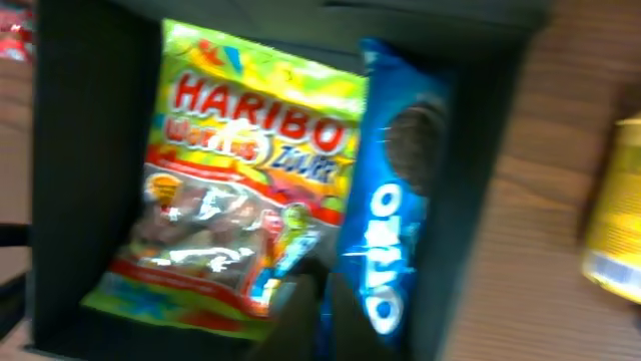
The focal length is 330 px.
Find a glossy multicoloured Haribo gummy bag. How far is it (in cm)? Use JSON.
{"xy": [254, 133], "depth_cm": 19.0}
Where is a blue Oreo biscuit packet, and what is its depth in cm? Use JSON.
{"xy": [408, 94], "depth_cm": 15.9}
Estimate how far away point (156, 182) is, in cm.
20.7
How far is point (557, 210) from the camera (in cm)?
19.7
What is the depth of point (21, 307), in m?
0.165
